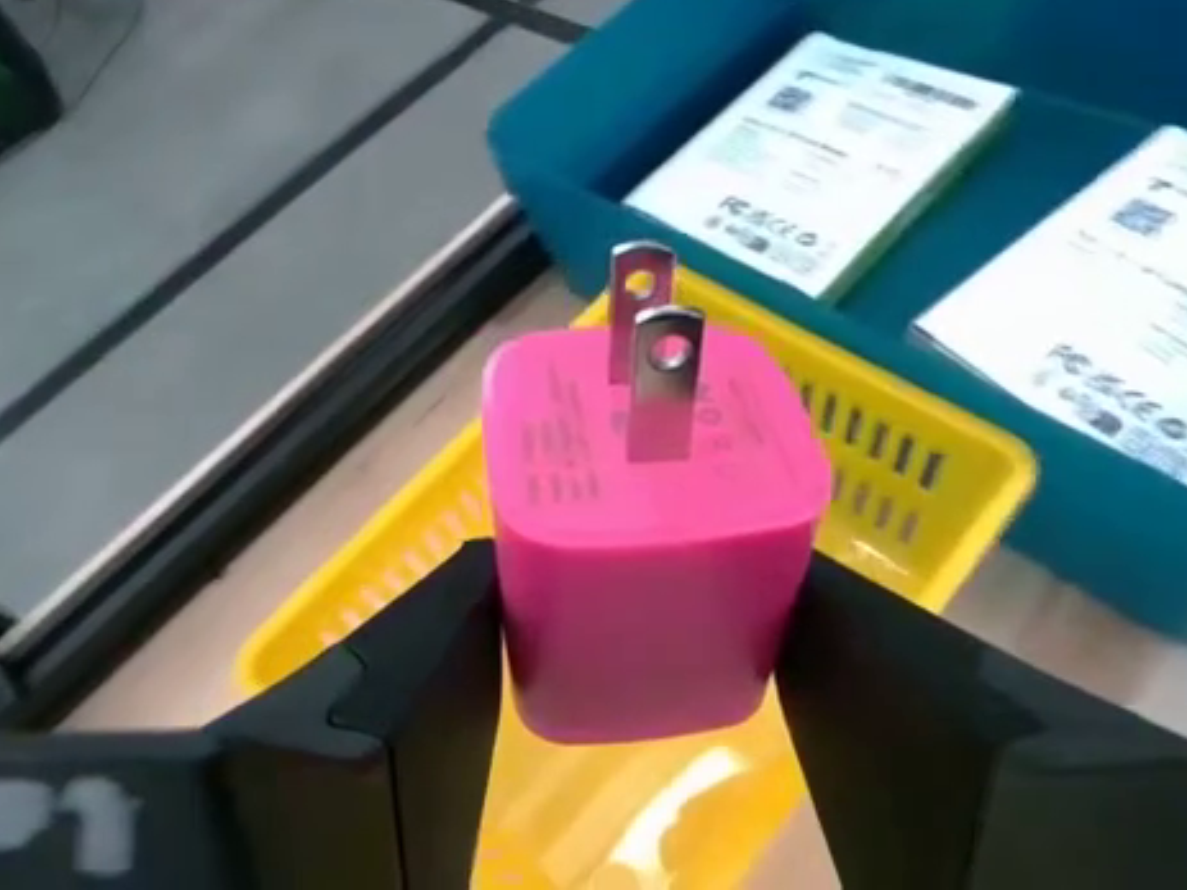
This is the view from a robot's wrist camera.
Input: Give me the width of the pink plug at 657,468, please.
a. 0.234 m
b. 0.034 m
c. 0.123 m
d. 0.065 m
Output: b
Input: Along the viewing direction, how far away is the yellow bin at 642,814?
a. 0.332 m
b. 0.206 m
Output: b
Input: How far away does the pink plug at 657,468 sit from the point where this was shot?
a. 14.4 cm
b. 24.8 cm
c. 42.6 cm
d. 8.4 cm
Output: d
